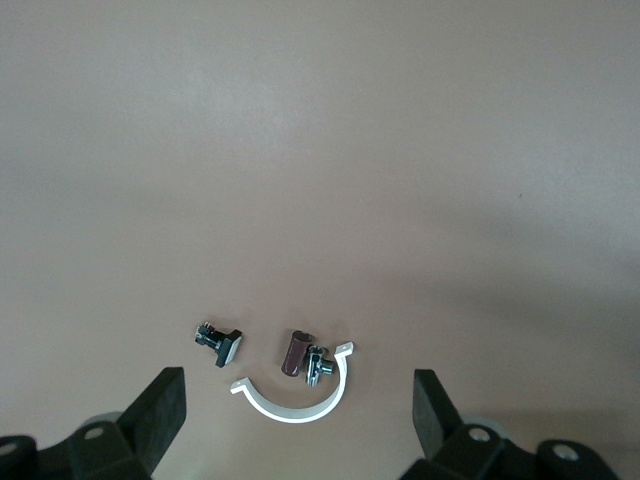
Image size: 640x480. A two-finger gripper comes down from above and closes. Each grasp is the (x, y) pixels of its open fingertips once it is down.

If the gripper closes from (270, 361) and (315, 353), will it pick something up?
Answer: No

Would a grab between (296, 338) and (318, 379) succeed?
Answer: No

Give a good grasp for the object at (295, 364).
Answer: [[277, 347], [322, 338]]

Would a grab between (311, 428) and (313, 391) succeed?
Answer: Yes

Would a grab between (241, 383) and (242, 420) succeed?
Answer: No

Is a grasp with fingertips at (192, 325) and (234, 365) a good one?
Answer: Yes

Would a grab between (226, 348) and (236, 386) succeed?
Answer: No

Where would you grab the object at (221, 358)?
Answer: [[193, 336], [241, 350]]

